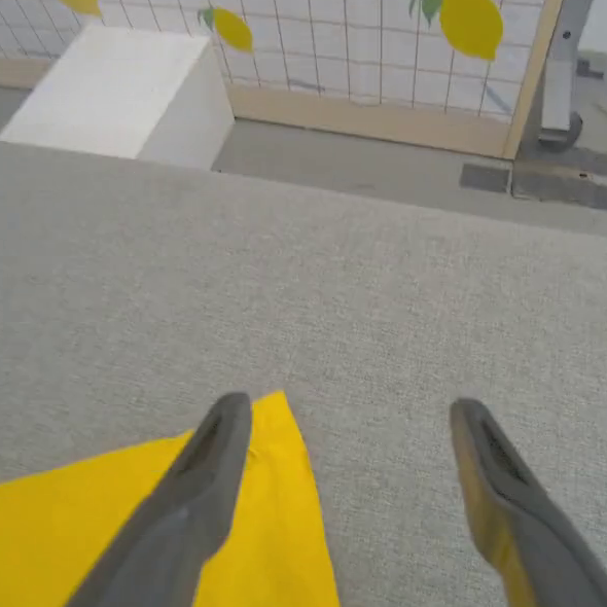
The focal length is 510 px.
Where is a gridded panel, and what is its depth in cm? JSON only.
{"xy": [342, 45], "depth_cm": 71.3}
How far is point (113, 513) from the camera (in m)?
0.222
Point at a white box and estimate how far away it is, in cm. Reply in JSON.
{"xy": [126, 91], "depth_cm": 72.2}
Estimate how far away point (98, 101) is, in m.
0.717
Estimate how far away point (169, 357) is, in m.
0.261
